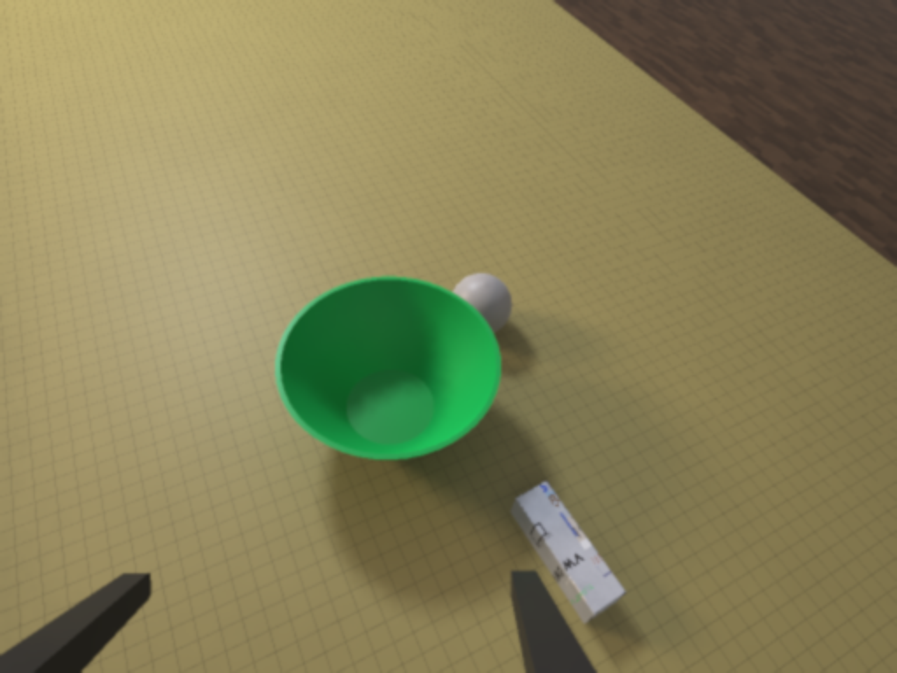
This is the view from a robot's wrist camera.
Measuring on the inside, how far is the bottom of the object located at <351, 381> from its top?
7 centimeters

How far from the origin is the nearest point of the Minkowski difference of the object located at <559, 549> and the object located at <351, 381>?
6 centimeters

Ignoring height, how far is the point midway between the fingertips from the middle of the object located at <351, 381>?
22 centimeters

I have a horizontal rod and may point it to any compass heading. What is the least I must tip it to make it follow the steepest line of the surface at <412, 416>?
0°

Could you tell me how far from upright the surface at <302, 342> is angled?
28°

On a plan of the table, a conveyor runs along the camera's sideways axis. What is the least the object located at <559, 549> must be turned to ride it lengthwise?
59°

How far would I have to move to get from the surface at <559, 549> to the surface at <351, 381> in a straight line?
21 centimeters

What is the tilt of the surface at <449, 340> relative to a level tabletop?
57°

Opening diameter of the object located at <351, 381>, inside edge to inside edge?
16 centimeters

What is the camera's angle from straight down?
39°

